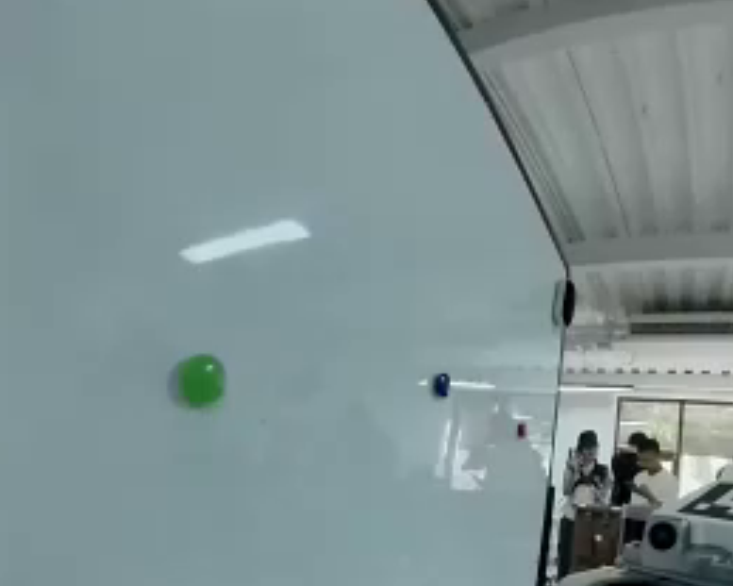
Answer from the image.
Depth to the green magnet, please. About 0.27 metres
between the spot at (x=598, y=100) and the spot at (x=372, y=414) which is further from camera The spot at (x=598, y=100)
